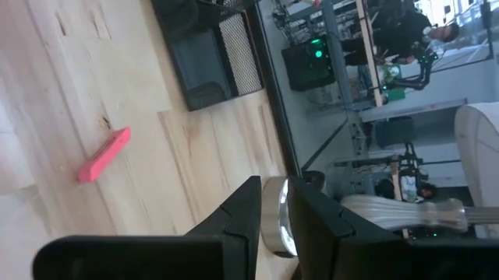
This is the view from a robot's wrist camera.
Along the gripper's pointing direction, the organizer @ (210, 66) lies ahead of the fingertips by 25 centimeters.
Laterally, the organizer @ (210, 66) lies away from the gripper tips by 6 centimeters to the left.
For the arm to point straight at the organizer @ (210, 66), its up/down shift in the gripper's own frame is 3 centimeters up.
